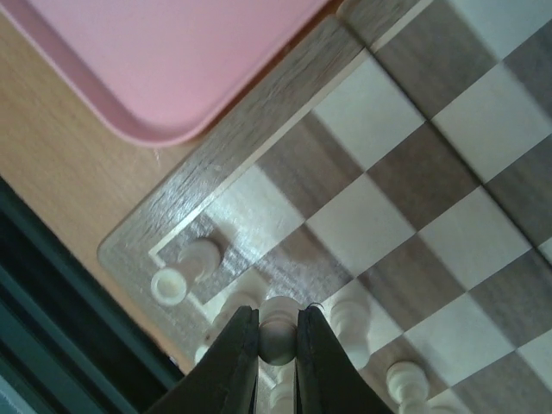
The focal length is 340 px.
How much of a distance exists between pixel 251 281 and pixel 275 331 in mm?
57

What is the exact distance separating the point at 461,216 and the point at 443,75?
0.168ft

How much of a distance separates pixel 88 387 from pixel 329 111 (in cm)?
21.0

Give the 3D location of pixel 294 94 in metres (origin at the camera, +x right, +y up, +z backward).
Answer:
(0.007, 0.042, -0.126)

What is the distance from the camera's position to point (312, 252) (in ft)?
0.447

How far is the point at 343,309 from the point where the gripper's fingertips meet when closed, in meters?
0.049

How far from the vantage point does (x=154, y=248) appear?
0.148 metres

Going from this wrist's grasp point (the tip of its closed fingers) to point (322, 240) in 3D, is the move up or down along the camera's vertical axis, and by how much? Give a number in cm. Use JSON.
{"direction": "up", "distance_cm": 2.0}

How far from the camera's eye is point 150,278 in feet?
0.495

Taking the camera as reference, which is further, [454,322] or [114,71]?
[114,71]

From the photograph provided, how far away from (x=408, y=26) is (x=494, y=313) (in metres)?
0.112

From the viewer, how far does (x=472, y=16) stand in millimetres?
113

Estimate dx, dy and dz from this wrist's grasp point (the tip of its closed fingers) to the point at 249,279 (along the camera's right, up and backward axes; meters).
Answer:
(-0.012, 0.003, -0.048)

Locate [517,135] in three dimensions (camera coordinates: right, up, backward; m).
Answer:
(0.084, 0.025, -0.117)

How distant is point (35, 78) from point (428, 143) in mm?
186

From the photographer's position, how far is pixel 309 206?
13.3 centimetres

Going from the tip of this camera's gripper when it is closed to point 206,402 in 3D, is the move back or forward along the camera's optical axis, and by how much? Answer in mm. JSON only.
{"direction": "back", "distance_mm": 46}

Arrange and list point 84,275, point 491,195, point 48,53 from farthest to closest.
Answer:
point 84,275 > point 48,53 > point 491,195

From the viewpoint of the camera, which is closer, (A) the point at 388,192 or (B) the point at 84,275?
(A) the point at 388,192

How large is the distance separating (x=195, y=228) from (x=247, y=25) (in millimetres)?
90

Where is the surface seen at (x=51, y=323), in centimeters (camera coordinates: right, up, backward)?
(-13.2, -6.9, -19.7)

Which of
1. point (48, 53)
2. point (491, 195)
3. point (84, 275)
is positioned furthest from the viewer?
point (84, 275)

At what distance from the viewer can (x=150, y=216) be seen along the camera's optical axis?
0.475ft

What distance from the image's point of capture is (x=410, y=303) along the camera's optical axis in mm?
134

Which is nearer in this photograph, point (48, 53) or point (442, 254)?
point (442, 254)

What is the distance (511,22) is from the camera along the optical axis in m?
0.112

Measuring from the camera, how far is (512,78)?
0.115m
